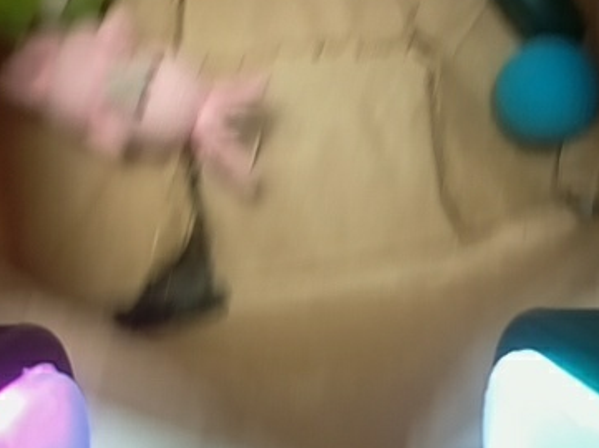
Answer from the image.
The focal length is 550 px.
Operator: Would a 0.9 in slot accommodate the blue ball widthwise? (Y/N)
Robot: N
